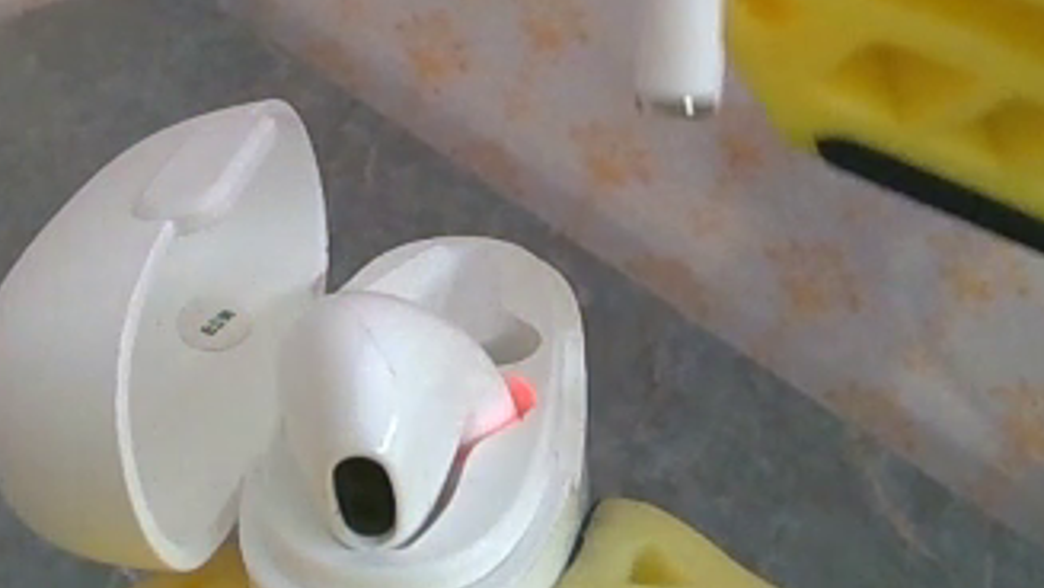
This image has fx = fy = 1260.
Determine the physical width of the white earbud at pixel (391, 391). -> It measures about 0.013 meters.
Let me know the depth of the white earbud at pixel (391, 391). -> About 0.072 meters.
